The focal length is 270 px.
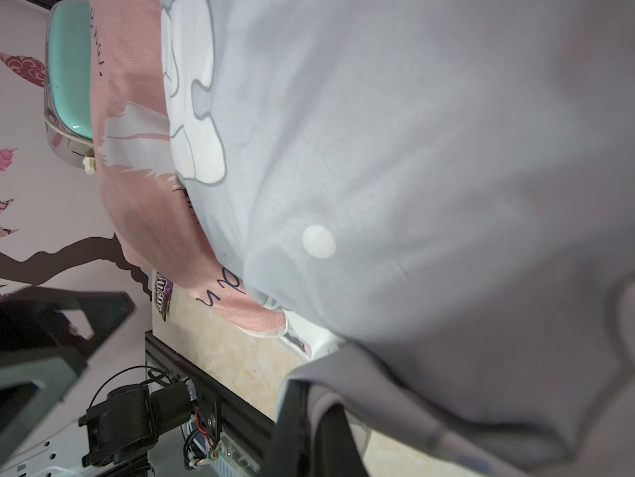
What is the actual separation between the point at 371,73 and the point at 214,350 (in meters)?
0.49

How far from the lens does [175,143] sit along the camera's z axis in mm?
174

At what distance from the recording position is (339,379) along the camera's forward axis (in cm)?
7.9

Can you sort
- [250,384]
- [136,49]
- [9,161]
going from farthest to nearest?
[9,161]
[250,384]
[136,49]

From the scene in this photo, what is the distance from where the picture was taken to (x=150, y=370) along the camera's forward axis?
680mm

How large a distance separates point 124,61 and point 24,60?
21.83 inches

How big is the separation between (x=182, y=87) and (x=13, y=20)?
772 millimetres

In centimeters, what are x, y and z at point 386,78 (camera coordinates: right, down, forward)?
(1.6, -3.5, 6.3)

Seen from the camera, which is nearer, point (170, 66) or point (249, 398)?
point (170, 66)

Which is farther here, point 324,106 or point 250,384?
point 250,384

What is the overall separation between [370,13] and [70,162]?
689 millimetres

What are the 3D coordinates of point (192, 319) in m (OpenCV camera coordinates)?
(-0.246, 0.147, 0.533)

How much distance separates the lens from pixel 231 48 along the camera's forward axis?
4.05 inches

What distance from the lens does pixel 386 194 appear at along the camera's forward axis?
69mm

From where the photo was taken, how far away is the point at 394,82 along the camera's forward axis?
0.06 metres

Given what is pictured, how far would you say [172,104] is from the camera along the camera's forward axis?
166mm

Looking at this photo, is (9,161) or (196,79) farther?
(9,161)

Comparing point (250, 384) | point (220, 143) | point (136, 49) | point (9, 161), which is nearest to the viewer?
point (220, 143)

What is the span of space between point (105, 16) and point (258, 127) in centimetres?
34.1

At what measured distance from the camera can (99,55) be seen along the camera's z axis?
0.29m

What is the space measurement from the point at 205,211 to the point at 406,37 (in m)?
0.15

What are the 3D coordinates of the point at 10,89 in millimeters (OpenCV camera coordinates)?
(-629, -283, 546)

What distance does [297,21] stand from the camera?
0.251ft
